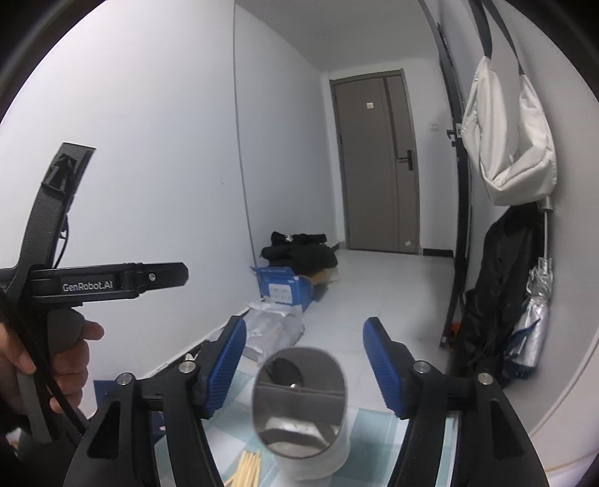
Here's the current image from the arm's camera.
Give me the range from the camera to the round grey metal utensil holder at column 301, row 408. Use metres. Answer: 0.24 m
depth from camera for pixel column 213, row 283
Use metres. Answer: 1.19 m
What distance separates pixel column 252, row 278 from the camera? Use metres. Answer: 1.47 m
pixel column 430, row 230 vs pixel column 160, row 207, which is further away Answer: pixel column 430, row 230
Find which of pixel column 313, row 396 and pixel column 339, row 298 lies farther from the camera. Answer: pixel column 339, row 298
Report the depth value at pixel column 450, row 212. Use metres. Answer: 2.03 m
